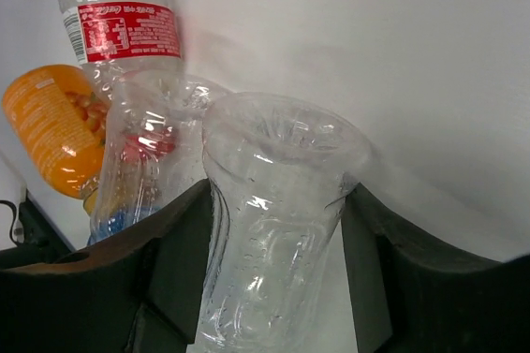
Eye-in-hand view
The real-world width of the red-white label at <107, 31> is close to 3.1 centimetres.
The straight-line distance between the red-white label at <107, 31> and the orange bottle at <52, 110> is 7.3 centimetres.
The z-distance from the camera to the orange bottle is 23.3 centimetres.
